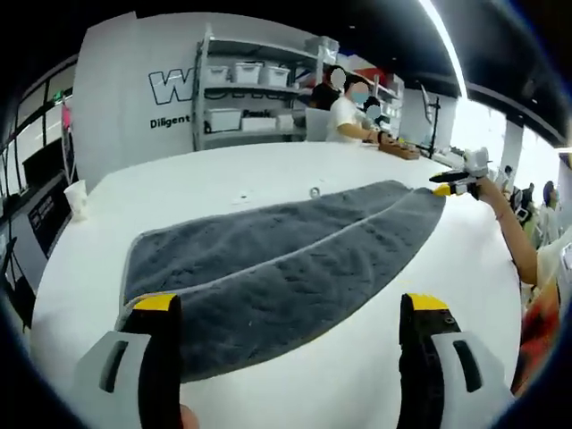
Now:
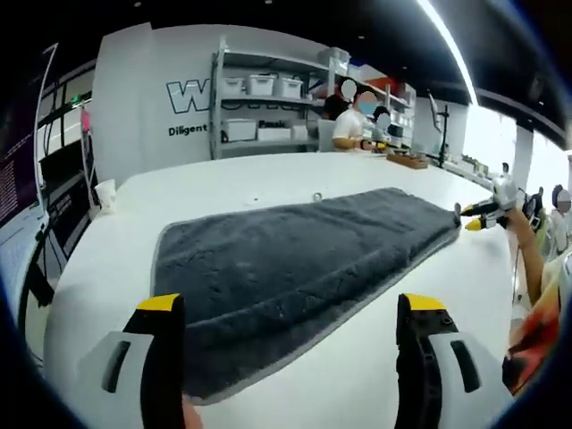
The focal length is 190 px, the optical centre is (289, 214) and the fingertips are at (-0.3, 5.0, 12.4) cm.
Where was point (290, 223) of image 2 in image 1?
[286, 228]
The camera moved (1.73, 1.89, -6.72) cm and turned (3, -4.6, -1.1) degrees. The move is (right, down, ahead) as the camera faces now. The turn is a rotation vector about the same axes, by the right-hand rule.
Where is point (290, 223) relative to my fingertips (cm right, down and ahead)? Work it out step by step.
Match in image 1: (286, 228)
Lens distortion: small
Without the rotation = (286, 228) rotated by (-3, 4.6, 1.1) degrees = (301, 238)
Disparity in y = 238 - 223 = 15 px
Pixels from centre = 238 - 214 = 24 px
Depth = (focal length * move down - pixels from centre * move ahead) / disparity = (190 * 1.89 - 24 * (-6.72)) / 15 = (359.1 - (-161.28)) / 15 = 520.38 / 15 = 34.7 cm
Right of the camera: about 0.0 cm
Down from the camera: about 1.8 cm
Offset = (right, down, depth) - fingertips = (0.0, 1.8, 34.7) - (-0.3, 5.0, 12.4) = (0.3, -3.2, 22.3) cm
Between the fingers? no
